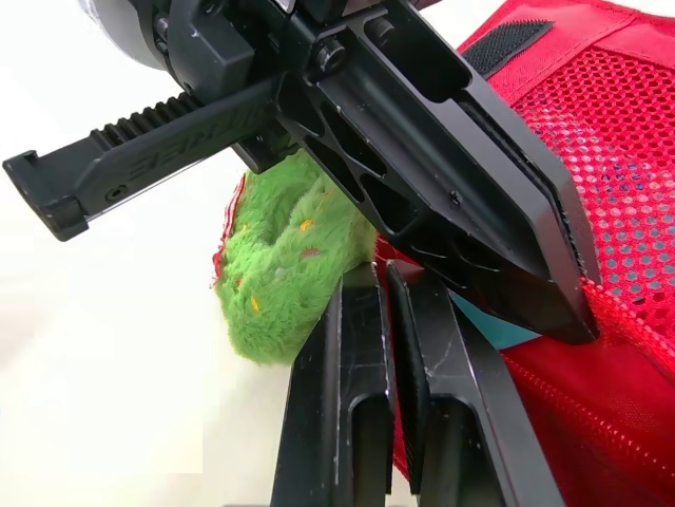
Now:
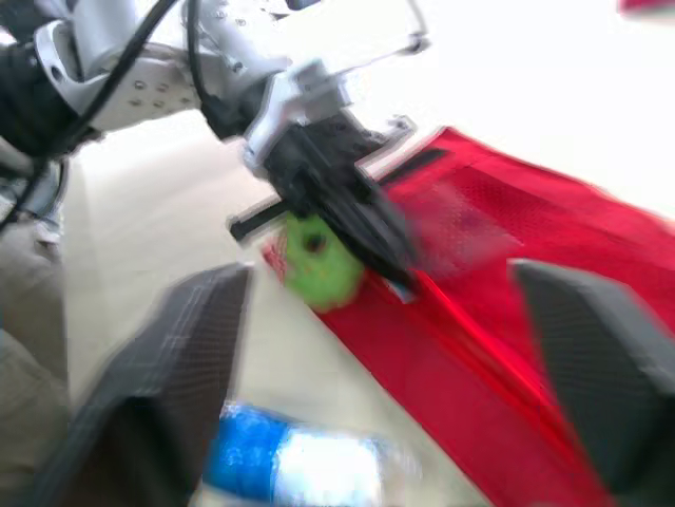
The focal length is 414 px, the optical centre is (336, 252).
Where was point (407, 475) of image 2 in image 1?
out of view
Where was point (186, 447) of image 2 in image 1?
on the gripper
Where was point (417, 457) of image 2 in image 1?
out of view
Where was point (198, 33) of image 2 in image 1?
out of view
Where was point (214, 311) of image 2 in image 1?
on the gripper
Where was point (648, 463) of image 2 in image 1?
on the gripper
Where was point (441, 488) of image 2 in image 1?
out of view
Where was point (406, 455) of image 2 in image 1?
out of view
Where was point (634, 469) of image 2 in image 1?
on the gripper
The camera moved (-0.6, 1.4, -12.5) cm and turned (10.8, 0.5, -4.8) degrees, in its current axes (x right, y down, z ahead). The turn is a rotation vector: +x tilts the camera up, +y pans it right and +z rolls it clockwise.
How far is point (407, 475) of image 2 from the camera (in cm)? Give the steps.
Match in image 1: out of view, so can't triangulate
Depth ≈ 18.3 cm
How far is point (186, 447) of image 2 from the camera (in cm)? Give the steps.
Match in image 1: it moves with the camera, so can't triangulate
Depth ≈ 6.5 cm
